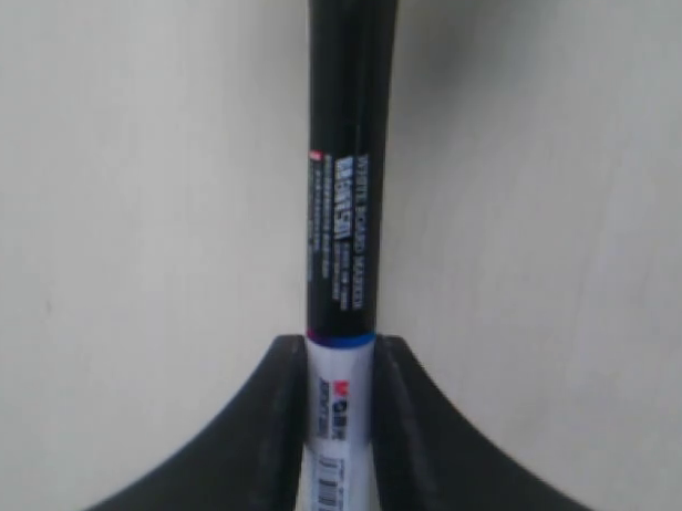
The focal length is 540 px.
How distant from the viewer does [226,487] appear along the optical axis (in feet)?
0.21

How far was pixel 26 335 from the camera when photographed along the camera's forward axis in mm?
194

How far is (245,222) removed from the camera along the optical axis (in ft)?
0.47

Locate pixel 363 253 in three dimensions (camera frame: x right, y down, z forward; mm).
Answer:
(4, 0, 95)

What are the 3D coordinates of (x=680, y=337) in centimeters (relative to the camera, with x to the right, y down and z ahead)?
(6.5, 1.6, 10.7)

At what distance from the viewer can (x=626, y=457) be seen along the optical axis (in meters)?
0.12

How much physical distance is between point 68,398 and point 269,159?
12.0 cm

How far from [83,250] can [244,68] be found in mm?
82

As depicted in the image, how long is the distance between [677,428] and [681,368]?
0.01 metres

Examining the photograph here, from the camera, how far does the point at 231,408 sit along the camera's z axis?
3.41 inches

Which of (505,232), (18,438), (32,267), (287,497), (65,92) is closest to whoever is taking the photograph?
(287,497)

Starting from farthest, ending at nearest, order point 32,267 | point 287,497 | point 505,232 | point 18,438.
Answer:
point 18,438 → point 32,267 → point 505,232 → point 287,497

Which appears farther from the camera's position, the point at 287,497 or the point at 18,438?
the point at 18,438

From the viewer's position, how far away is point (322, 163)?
9.1cm

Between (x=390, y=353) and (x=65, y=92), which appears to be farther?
(x=65, y=92)

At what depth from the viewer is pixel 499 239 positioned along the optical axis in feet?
0.38

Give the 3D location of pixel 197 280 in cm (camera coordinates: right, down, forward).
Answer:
(-4.1, 0.7, 15.6)

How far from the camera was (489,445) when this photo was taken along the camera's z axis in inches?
3.08

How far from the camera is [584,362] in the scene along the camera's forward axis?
116 millimetres

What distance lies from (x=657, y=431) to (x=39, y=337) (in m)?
0.19

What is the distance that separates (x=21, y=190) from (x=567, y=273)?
0.17 m
